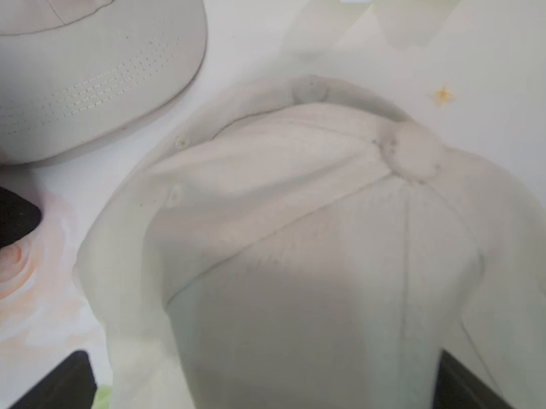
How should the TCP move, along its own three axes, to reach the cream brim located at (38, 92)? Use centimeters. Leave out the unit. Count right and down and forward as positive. (-13.8, -3.3, 14.5)
